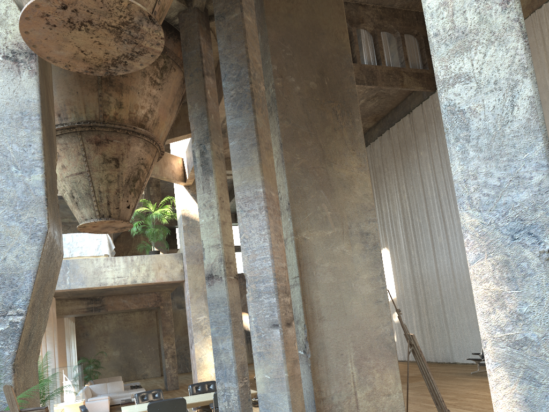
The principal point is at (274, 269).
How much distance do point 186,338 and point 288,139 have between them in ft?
78.1

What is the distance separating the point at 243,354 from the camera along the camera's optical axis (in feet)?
20.0

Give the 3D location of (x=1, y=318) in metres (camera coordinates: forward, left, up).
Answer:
(3.99, 2.31, -0.41)

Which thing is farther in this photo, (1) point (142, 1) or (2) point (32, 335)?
(2) point (32, 335)

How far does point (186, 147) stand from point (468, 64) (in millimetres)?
11124

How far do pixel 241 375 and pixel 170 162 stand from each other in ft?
23.3

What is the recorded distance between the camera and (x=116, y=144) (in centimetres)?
675

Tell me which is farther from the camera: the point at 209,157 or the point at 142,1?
the point at 209,157

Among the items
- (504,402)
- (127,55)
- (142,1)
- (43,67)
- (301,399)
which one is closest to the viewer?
(504,402)

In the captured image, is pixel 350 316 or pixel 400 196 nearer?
pixel 350 316

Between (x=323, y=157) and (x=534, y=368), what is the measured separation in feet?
13.9

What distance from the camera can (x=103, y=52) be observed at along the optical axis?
3.03 metres

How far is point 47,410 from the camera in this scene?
2.32 meters

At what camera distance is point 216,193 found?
6.17m

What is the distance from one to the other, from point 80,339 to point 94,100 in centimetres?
2182

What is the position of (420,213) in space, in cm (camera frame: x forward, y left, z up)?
(1616, -501, 192)

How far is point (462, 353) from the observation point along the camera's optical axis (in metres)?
14.7

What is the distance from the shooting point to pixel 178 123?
915 centimetres

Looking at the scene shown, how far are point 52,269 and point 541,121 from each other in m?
4.63

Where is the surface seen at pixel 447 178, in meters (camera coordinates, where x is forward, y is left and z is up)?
(14.84, -5.44, 2.88)

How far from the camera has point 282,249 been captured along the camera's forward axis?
4.51 m

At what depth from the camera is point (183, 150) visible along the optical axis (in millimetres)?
12148

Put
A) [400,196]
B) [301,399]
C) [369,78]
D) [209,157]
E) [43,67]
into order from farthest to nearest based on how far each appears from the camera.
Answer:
[400,196] > [369,78] > [209,157] > [43,67] > [301,399]
